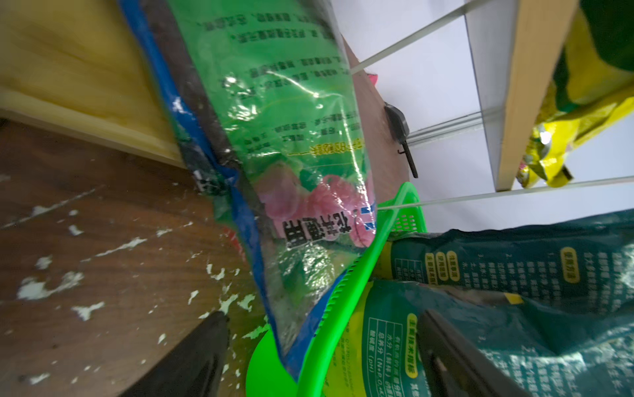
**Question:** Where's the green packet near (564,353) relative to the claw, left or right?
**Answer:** right

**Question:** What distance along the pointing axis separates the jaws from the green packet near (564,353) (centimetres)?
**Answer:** 1.7 centimetres

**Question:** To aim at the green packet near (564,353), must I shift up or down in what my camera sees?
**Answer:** down

